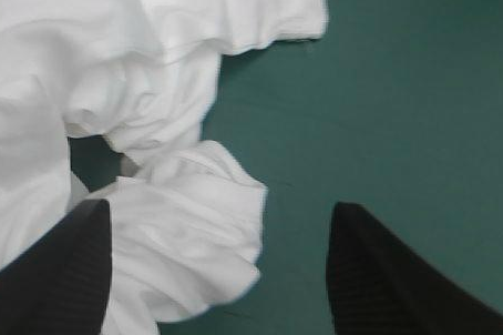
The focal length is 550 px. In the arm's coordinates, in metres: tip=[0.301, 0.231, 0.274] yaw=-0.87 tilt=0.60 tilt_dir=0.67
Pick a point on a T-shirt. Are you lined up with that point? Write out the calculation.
T-shirt: at (82, 78)
Going straight down, the gripper lands at: (207, 234)
Error right in the picture ≈ -0.056 m
Error up in the picture ≈ 0.066 m
Picture right, in the arm's axes = (cos(yaw), sin(yaw)) = (cos(-0.87), sin(-0.87)) = (0.645, -0.764)
Picture up, in the arm's axes = (-sin(yaw), cos(yaw)) = (0.764, 0.645)
Move = error right * picture right + error up * picture up = -0.056 * (0.645, -0.764) + 0.066 * (0.764, 0.645) = (0.014, 0.085) m
Goal = tip + move = (0.301, 0.231) + (0.014, 0.085) = (0.315, 0.316) m
Length of the move = sqrt(0.014^2 + 0.085^2) = 0.086 m
Lined up (within 0.02 m)? 0.086 >= 0.02, so no
